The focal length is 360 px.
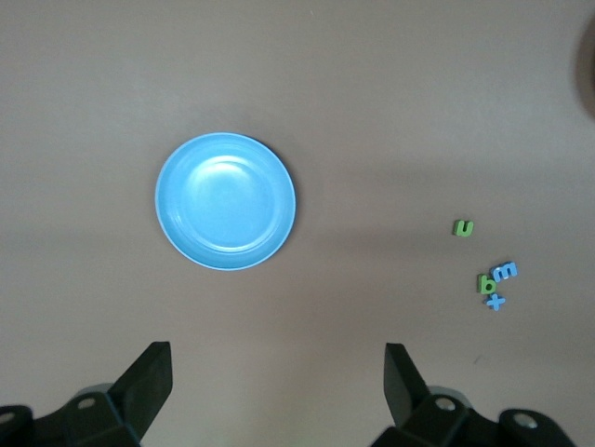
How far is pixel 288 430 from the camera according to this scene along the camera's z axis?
638 millimetres

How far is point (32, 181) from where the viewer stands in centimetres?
52.8

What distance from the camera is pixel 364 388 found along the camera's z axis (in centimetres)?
61.9

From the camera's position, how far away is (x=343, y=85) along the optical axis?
0.505m

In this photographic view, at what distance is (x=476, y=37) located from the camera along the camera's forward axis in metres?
0.493

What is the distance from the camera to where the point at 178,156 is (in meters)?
0.503

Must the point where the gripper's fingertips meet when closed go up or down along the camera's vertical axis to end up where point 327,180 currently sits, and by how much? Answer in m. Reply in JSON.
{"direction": "up", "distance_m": 0.132}

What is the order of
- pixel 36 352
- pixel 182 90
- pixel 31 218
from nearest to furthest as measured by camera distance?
pixel 182 90
pixel 31 218
pixel 36 352

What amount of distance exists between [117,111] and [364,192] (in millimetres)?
374

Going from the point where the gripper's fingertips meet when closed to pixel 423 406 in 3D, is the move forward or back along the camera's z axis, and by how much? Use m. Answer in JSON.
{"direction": "back", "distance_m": 0.058}

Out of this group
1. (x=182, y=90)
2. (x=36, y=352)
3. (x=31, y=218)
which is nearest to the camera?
(x=182, y=90)

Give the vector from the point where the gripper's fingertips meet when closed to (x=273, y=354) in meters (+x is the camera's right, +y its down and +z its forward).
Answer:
(-0.034, 0.149, 0.437)

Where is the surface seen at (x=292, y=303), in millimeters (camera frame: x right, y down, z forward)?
(-13, 121, 579)

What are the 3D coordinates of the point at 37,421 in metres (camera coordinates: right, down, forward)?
(-0.077, 0.056, 0.104)

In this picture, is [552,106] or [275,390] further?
[275,390]

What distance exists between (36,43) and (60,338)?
0.446m

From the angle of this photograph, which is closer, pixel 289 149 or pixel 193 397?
pixel 289 149

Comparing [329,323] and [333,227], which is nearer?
[333,227]

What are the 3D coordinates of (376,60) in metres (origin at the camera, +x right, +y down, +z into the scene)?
(0.106, -0.232, 0.498)

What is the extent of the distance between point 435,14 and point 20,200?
0.654m

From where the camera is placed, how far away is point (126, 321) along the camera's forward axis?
58.4 cm

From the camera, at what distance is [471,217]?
552 mm

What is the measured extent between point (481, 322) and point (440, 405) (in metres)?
0.564

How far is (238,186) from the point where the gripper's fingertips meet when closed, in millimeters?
394

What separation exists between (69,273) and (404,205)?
53.3 cm

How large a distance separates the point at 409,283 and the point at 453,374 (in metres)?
0.191

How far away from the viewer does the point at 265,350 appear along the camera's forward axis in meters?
0.599
